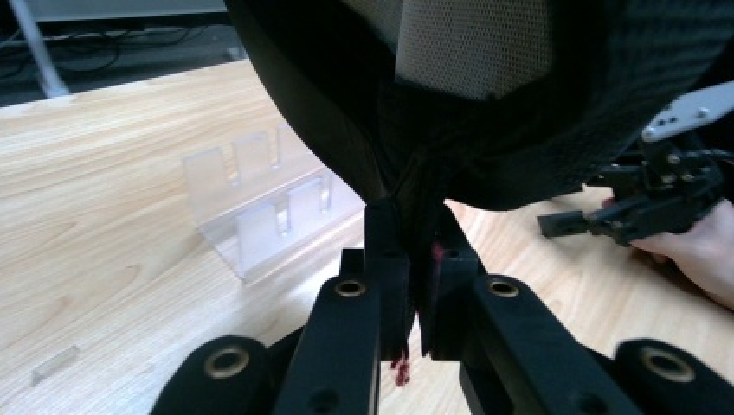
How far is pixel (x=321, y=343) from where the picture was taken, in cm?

About 5.9 cm.

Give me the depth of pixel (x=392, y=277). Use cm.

About 8.1 cm.

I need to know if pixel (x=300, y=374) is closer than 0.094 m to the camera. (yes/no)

Yes.

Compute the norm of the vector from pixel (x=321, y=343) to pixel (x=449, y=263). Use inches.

About 1.3 in.

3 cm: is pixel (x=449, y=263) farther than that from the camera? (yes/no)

Yes.

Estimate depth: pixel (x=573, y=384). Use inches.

About 2.0 in.

